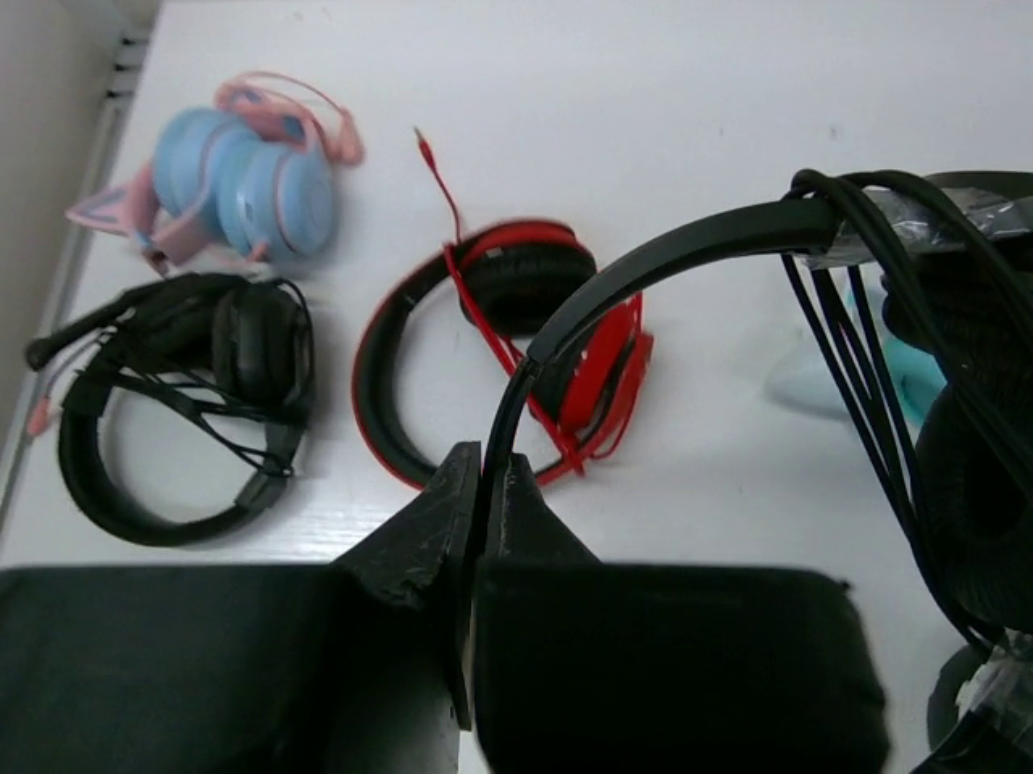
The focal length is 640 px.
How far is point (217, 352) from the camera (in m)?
0.38
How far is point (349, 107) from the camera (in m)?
0.51
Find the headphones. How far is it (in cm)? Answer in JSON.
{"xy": [238, 170], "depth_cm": 41.1}
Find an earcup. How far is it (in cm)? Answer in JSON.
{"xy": [518, 282], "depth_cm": 36.9}
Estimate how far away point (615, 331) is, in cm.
34.9
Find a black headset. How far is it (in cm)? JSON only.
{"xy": [959, 491], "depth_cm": 14.8}
